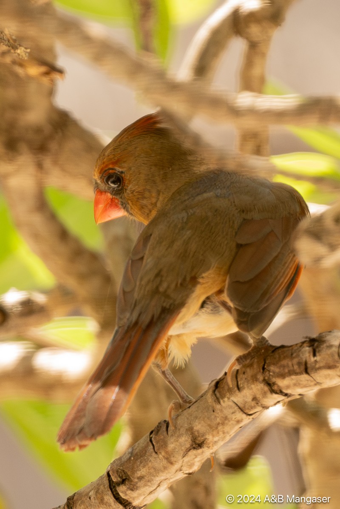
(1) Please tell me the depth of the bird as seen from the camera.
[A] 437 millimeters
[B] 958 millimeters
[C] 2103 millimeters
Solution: [A]
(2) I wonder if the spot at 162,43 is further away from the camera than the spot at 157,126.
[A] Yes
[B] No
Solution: [A]
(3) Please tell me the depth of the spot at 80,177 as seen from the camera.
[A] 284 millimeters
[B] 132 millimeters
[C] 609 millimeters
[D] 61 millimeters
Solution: [C]
